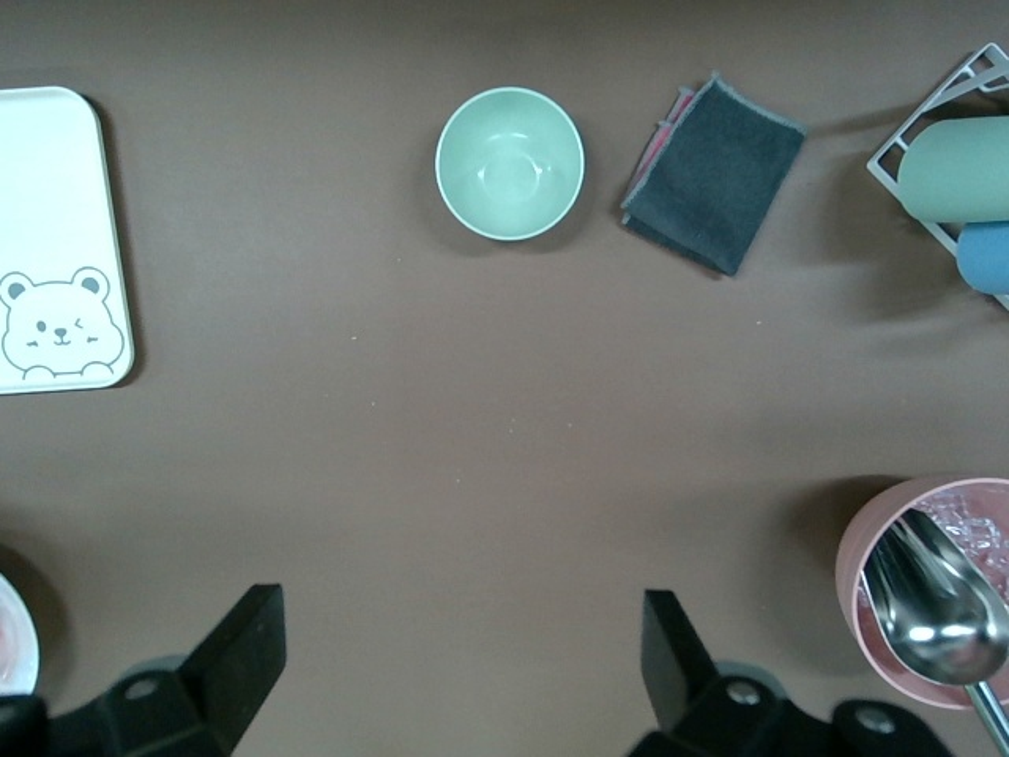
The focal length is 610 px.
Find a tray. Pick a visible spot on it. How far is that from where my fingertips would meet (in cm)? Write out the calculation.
Where the fingertips would meet: pixel (468, 603), depth: about 16.4 cm
Tray: pixel (68, 339), depth: about 56.9 cm
Ahead = object depth - fingertip depth = 56.9 - 16.4 = 40.5 cm
Right of the fingertips: about -40.3 cm
Down from the fingertips: about -9.9 cm
Distance = sqrt(ahead^2 + right^2 + down^2) = sqrt(40.5^2 + (-40.3)^2 + (-9.9)^2) = 58.0 cm
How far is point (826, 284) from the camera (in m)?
0.552
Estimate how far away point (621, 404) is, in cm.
57.0
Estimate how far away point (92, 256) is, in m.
0.559
